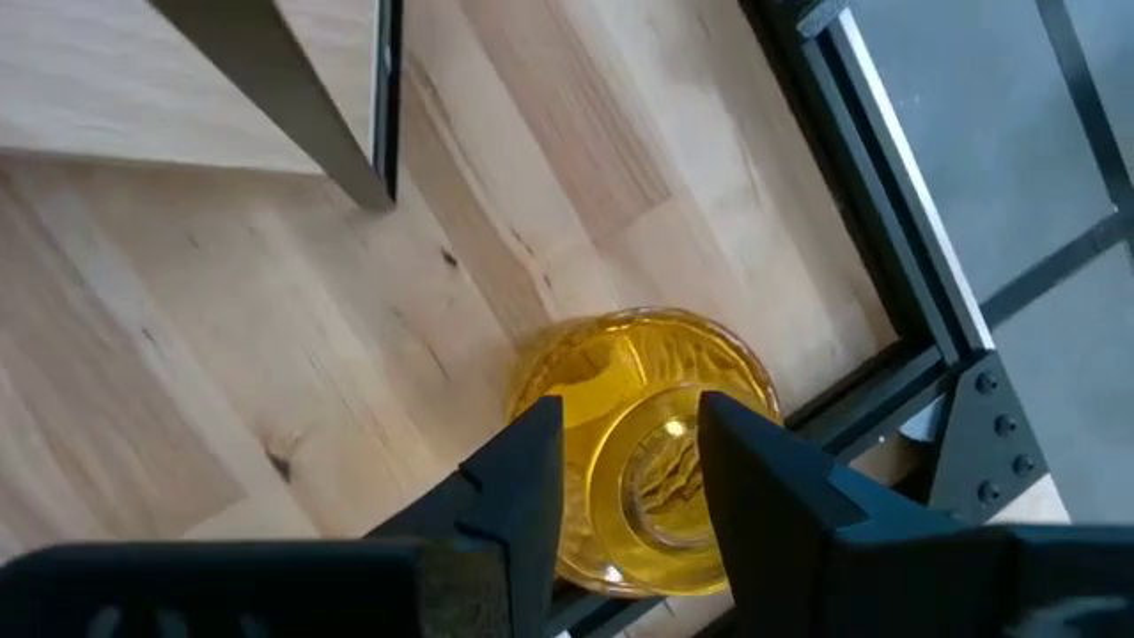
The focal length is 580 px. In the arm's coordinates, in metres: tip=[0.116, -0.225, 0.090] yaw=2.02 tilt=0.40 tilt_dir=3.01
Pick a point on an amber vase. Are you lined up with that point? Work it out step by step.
Amber vase: pixel (642, 465)
Going straight down, the gripper lands at: (599, 398)
Error right in the image ≈ 0.008 m
Error up in the image ≈ -0.015 m
Image right, in the arm's axes = (cos(yaw), sin(yaw)) = (cos(2.02), sin(2.02)) = (-0.434, 0.901)
Image up, in the arm's axes = (-sin(yaw), cos(yaw)) = (-0.901, -0.434)
Move = error right × image right + error up × image up = 0.008 × (-0.434, 0.901) + (-0.015) × (-0.901, -0.434) = (0.010, 0.014) m
Target = tip + move = (0.116, -0.225) + (0.010, 0.014) = (0.126, -0.211) m
Distance to move = √(0.010² + 0.014²) = 0.017 m
Lined up (within 0.02 m)? 0.017 < 0.02, so yes
